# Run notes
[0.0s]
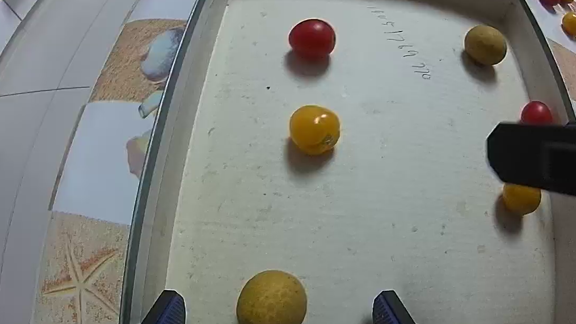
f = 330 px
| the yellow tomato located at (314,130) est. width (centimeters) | 2 |
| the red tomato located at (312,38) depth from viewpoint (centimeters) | 14 |
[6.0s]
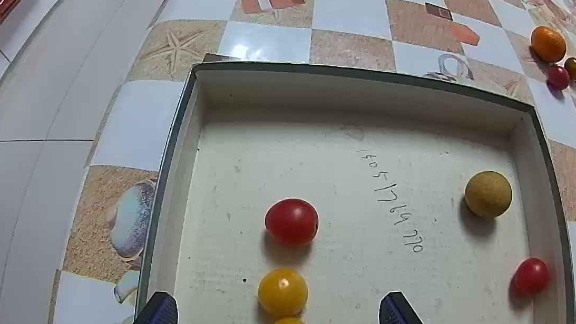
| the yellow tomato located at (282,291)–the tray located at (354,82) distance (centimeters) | 11 |
